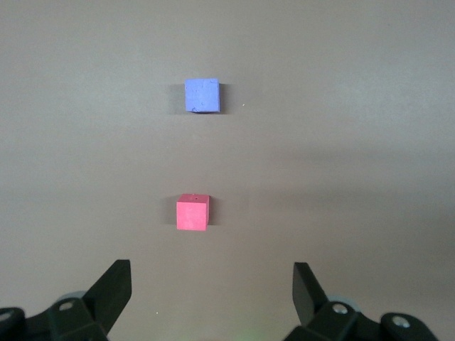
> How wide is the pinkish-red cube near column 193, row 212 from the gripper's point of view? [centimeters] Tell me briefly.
My estimate is 6.6 cm.
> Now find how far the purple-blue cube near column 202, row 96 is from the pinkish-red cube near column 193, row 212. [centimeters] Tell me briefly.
Somewhere around 22.6 cm.
